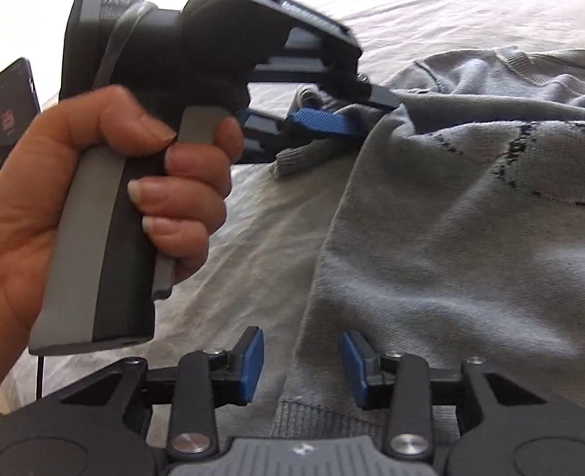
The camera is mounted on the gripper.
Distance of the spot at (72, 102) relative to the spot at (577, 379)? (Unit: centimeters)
approximately 23.3 centimeters
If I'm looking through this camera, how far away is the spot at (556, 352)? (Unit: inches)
approximately 5.2 inches
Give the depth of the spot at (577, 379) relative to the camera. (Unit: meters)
approximately 0.119 meters
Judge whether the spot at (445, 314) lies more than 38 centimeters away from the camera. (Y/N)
N
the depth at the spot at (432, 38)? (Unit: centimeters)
approximately 37.3 centimeters
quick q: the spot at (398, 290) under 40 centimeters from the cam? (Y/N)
Y
